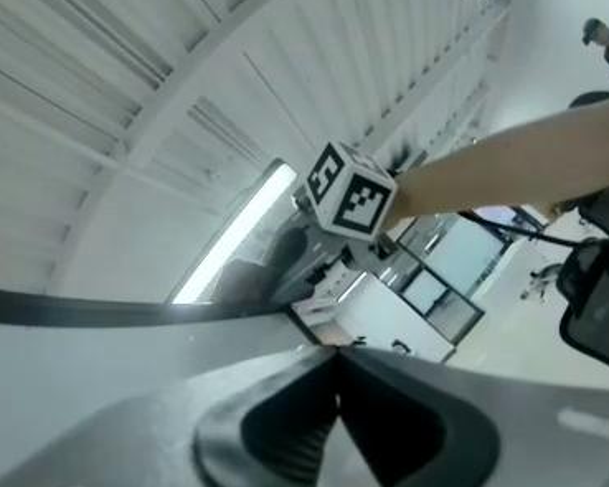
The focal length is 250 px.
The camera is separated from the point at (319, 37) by 129 centimeters.
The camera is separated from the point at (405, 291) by 507 centimeters.
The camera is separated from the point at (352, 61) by 161 centimeters.
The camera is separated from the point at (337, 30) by 133 centimeters.
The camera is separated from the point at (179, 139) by 124 centimeters.
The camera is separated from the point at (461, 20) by 194 centimeters.
